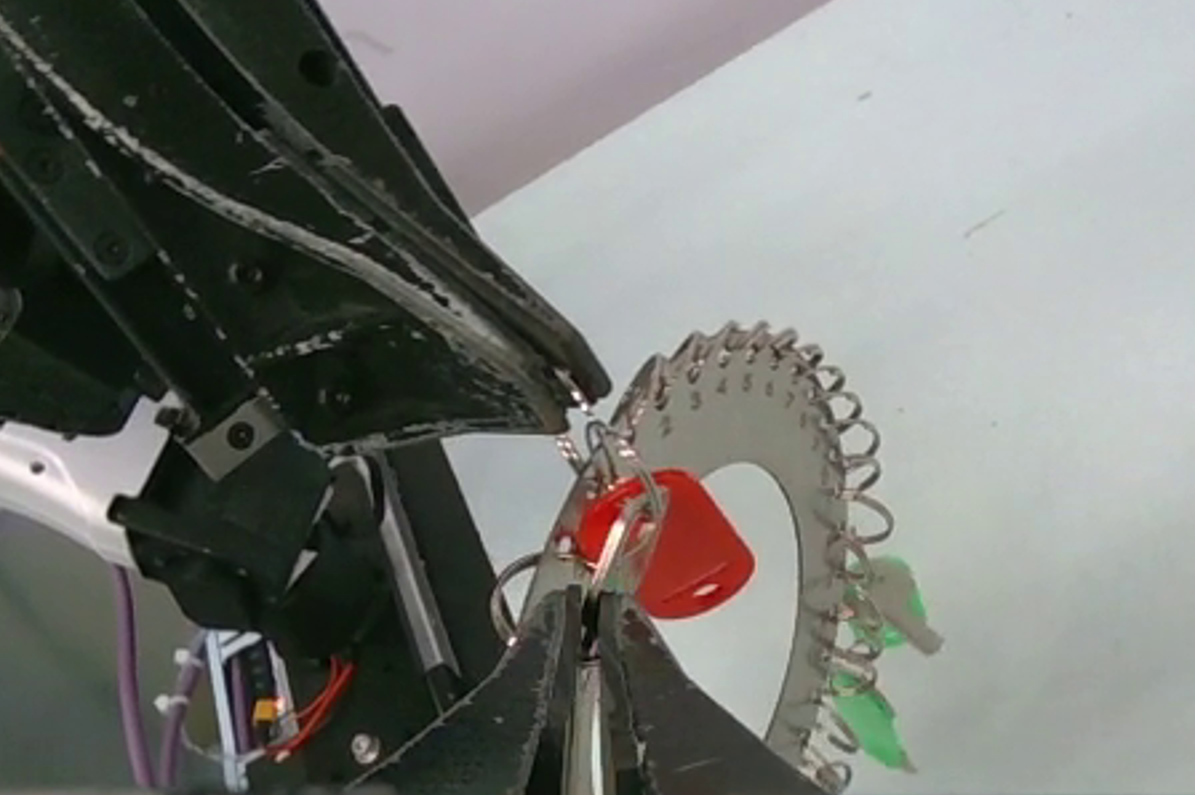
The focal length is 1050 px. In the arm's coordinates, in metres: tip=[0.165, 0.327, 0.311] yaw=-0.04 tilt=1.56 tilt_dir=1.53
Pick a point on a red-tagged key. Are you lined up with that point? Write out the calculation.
Red-tagged key: at (702, 561)
Where the gripper would land if lowered straight down: (598, 622)
Gap right in the picture: about 0.009 m
Gap up in the picture: about 0.026 m
Picture right, in the arm's axes = (cos(yaw), sin(yaw)) = (cos(-0.04), sin(-0.04)) = (0.999, -0.040)
Picture up, in the arm's axes = (-sin(yaw), cos(yaw)) = (0.040, 0.999)
Move = gap right * picture right + gap up * picture up = 0.009 * (0.999, -0.040) + 0.026 * (0.040, 0.999) = (0.010, 0.026) m
Goal = tip + move = (0.165, 0.327) + (0.010, 0.026) = (0.175, 0.353) m
Length of the move = sqrt(0.010^2 + 0.026^2) = 0.028 m
Lined up (within 0.02 m)? 0.028 >= 0.02, so no
